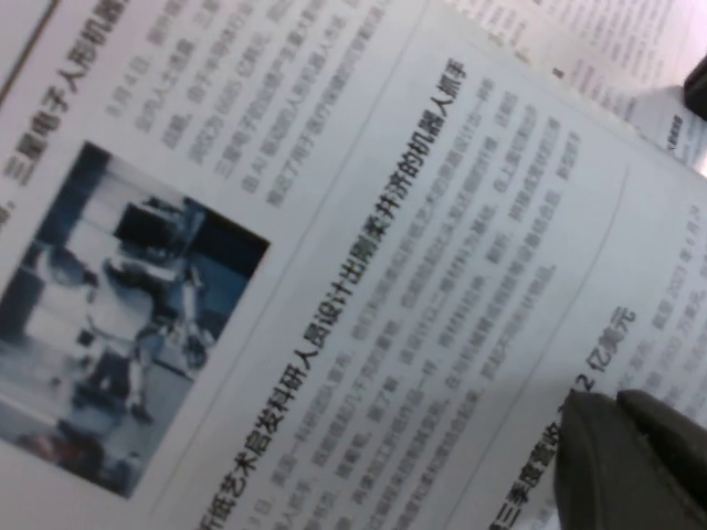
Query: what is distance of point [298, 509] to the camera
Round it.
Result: 11 cm
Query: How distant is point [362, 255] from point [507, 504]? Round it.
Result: 5 cm
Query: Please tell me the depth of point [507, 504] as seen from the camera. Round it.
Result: 12 cm
